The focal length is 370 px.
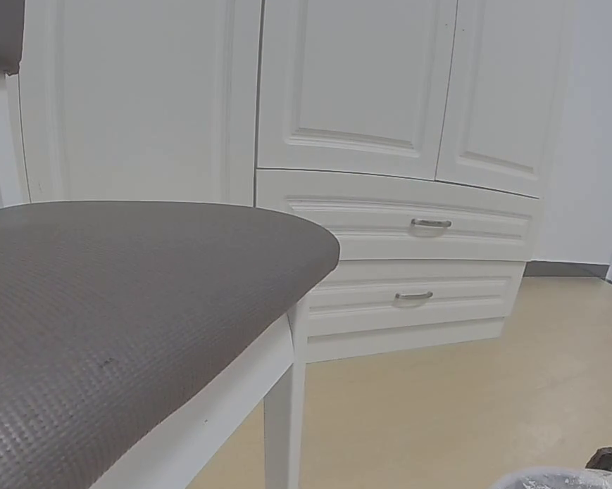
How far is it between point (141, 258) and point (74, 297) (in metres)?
0.04

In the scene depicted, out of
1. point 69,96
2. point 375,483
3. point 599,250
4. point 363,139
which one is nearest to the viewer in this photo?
point 375,483

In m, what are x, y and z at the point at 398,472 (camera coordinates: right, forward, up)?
(0.161, 0.523, -0.376)

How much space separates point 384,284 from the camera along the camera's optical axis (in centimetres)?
85.1

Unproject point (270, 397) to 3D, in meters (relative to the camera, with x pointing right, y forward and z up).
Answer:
(-0.027, 0.253, -0.112)

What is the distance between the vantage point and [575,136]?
1.67 meters

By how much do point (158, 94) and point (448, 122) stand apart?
1.899 ft

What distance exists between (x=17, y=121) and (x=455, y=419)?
39.09 inches

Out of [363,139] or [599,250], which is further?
[599,250]

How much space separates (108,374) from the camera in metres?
0.07

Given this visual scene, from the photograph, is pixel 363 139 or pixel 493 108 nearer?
pixel 363 139

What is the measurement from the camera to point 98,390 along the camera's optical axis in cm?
6.8

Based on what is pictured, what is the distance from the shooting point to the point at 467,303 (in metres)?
0.96

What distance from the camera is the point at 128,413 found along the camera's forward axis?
0.07 meters

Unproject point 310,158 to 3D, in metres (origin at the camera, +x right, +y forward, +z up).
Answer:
(0.008, 0.712, 0.163)

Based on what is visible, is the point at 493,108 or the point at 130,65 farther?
the point at 493,108

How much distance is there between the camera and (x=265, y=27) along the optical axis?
2.061 ft

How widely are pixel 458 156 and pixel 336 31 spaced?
37.6 centimetres

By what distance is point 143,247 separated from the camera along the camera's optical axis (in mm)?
162

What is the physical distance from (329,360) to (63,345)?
85.1cm

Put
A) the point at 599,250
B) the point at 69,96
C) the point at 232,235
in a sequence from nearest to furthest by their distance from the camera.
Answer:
the point at 232,235, the point at 69,96, the point at 599,250

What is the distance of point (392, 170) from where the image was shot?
0.77 metres

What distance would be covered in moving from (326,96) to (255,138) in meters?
0.16
